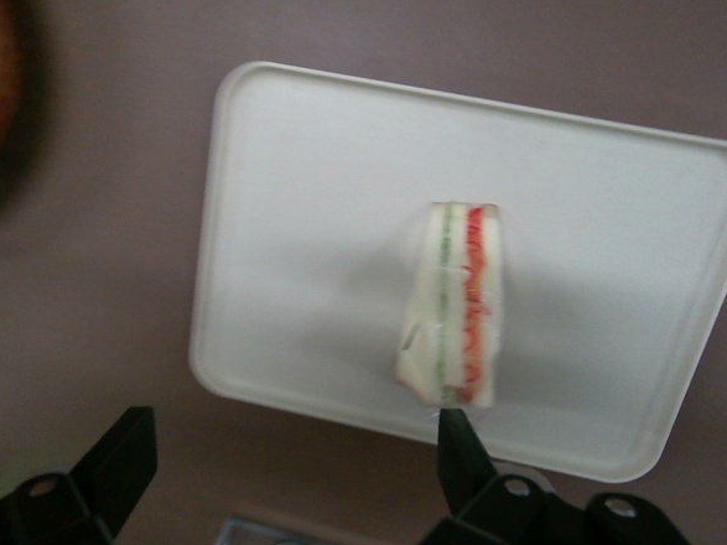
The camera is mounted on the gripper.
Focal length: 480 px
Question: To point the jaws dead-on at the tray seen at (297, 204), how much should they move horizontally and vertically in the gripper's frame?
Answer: 1.6 cm left; 6.0 cm up

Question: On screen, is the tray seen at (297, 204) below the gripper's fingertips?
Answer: no

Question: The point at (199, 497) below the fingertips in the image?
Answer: yes

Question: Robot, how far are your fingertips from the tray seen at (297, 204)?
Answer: approx 22.6 cm

